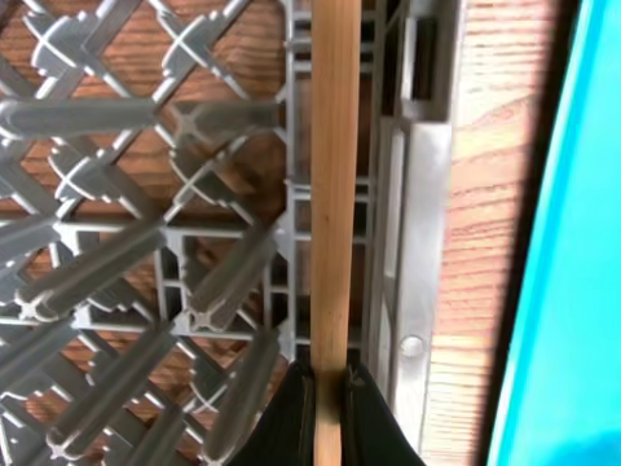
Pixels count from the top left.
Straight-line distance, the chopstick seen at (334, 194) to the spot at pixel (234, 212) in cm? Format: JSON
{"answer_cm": 12.1}

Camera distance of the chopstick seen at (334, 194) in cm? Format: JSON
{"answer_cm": 7.6}

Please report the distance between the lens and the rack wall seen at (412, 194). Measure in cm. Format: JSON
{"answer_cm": 9.2}

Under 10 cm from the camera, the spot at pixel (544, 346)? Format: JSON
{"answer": false}

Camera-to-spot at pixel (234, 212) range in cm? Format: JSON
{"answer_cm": 19.1}

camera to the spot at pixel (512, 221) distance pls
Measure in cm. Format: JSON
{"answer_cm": 18.9}

